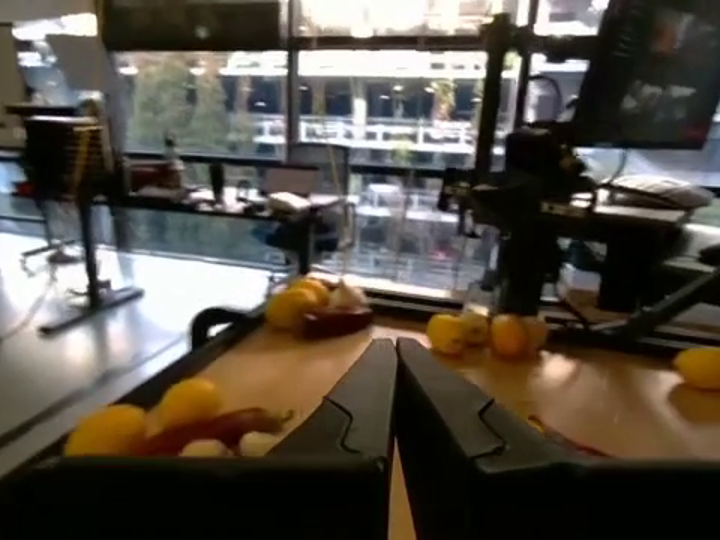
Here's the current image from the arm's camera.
What's the camera depth reading for point <89, 329>? -> 2.65 m.
Which of point <153, 180> and point <185, 267> is at the front, depth-wise? -> Point <153, 180>.
Looking at this photo, what's the depth of point <618, 216>? -> 0.91 m.
If you stretched a string from point <602, 210> straight to point <123, 264>, how long would it be? -> 3.65 m.
Give me the depth of point <123, 264>. -> 3.76 m.
